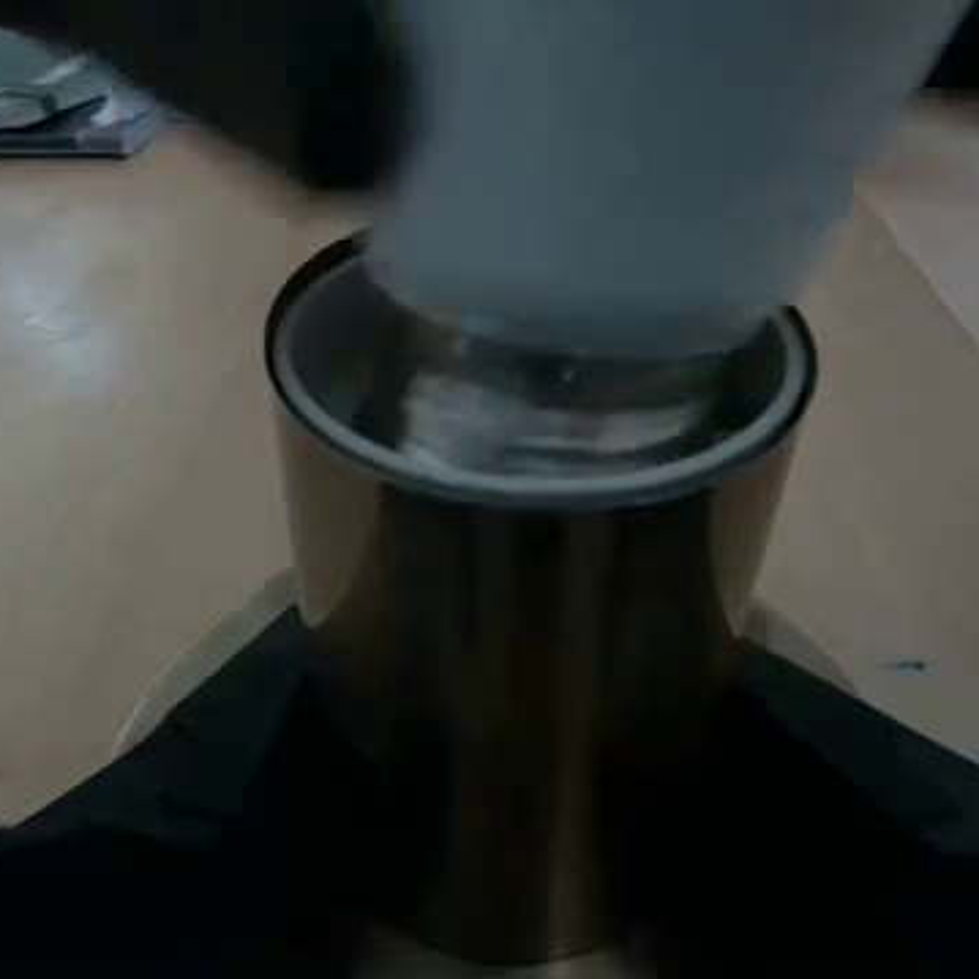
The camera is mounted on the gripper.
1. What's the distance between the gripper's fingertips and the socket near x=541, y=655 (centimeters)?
4.4 cm
